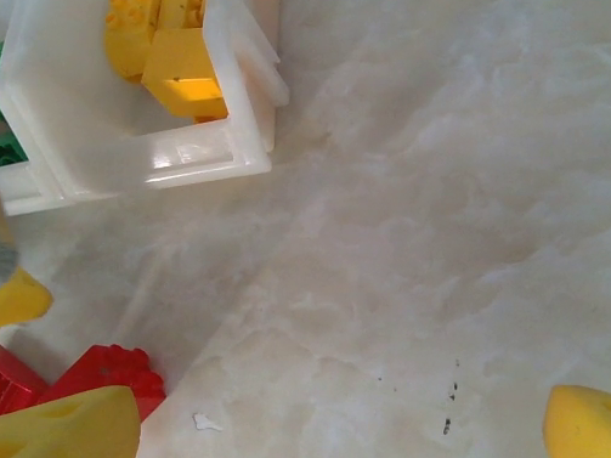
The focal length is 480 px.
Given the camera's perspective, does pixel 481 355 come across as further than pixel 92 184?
No

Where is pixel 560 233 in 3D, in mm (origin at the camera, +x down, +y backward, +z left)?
(2, -197, -109)

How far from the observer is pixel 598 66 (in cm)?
21.5

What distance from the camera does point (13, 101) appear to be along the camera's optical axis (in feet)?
0.805

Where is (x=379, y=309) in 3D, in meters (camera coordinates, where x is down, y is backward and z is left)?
(0.037, -0.216, -0.034)

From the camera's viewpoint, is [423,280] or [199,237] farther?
[199,237]

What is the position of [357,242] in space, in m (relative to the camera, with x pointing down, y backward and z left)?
(0.007, -0.231, -0.026)

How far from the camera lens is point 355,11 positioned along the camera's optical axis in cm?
28.2

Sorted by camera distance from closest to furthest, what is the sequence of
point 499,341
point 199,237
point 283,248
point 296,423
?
point 499,341 → point 296,423 → point 283,248 → point 199,237

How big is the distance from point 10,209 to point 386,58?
0.763 ft

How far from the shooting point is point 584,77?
0.216 metres

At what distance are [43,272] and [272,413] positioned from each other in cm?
17.9

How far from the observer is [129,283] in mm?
276

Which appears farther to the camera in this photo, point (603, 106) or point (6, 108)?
point (6, 108)

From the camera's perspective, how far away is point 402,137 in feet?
0.792

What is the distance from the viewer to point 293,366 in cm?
22.3

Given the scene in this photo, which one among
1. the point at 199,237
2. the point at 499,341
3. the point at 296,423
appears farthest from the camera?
the point at 199,237

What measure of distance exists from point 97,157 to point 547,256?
223 millimetres

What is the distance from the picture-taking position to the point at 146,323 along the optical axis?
0.262 metres

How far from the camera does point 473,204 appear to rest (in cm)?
21.6

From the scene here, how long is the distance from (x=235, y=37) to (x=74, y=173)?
11.7 cm

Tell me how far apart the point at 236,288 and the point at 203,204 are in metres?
0.056
